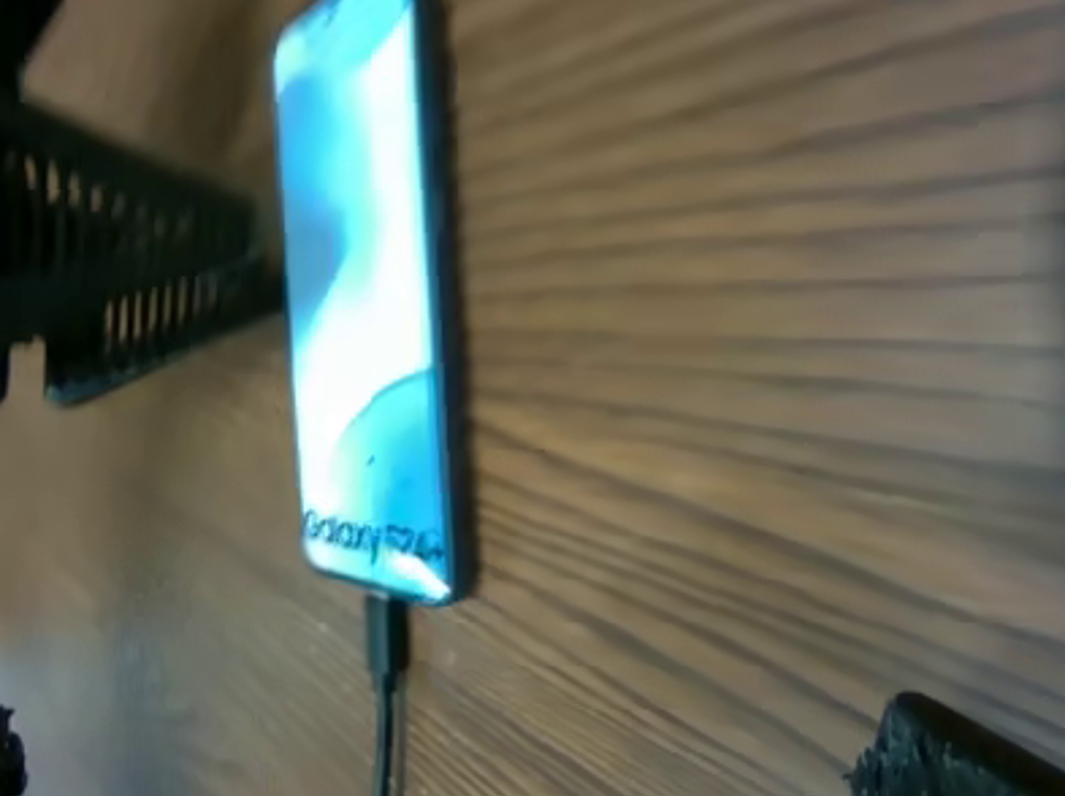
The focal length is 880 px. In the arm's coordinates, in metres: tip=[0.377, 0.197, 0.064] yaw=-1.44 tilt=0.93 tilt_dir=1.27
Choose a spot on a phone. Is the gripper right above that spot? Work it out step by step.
Phone: pixel (359, 74)
Spot straight below the gripper: (812, 605)
Error right in the image ≈ -0.120 m
Error up in the image ≈ 0.109 m
Image right, in the arm's axes = (cos(yaw), sin(yaw)) = (cos(-1.44), sin(-1.44)) = (0.130, -0.991)
Image up, in the arm's axes = (-sin(yaw), cos(yaw)) = (0.991, 0.130)
Move = error right × image right + error up × image up = -0.120 × (0.130, -0.991) + 0.109 × (0.991, 0.130) = (0.092, 0.133) m
New position = tip + move = (0.377, 0.197) + (0.092, 0.133) = (0.469, 0.330) m
Distance to move = √(0.092² + 0.133²) = 0.162 m
Lined up (within 0.02 m)? 0.162 ≥ 0.02, so no
